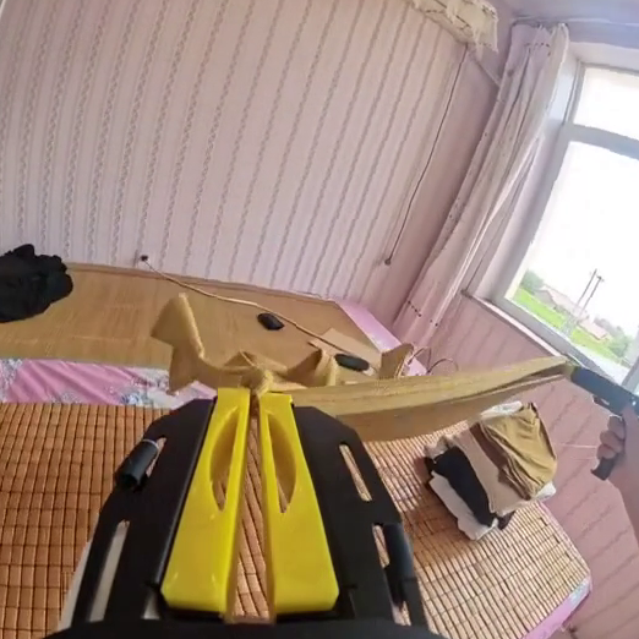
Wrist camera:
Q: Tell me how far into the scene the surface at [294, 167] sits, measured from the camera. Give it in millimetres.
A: About 1824 millimetres.
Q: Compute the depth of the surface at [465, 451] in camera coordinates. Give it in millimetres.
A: Approximately 844 millimetres.
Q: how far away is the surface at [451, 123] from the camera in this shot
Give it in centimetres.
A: Approximately 201.7 centimetres.
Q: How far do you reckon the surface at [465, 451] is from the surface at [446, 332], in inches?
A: Roughly 62.2 inches.
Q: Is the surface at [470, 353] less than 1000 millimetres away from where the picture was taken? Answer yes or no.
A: No
